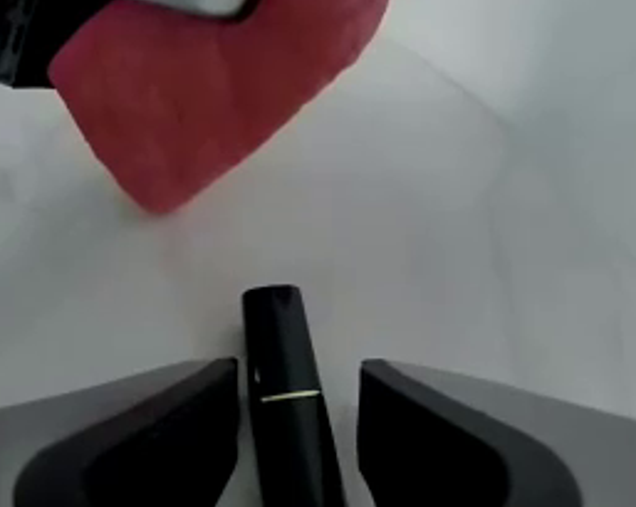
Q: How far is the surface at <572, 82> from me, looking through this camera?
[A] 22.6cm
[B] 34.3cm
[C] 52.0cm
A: [A] 22.6cm
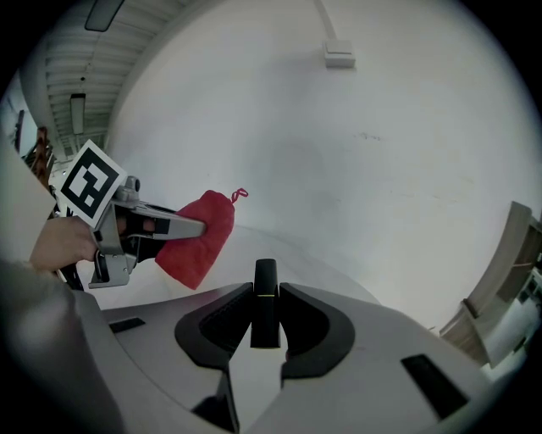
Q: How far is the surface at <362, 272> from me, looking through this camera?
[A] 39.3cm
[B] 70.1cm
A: [A] 39.3cm
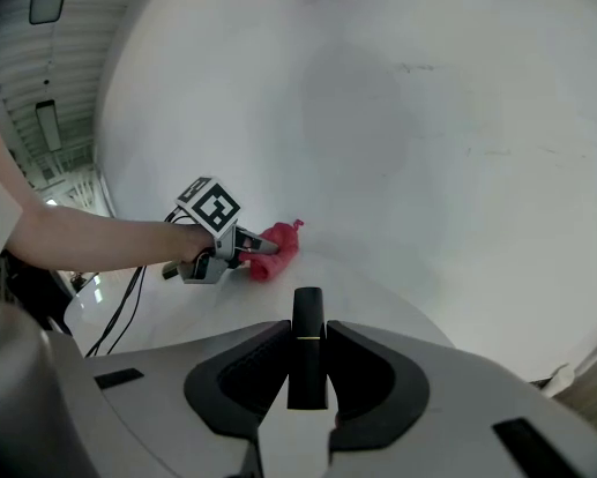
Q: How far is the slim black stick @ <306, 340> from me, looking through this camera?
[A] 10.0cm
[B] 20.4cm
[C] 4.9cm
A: [A] 10.0cm
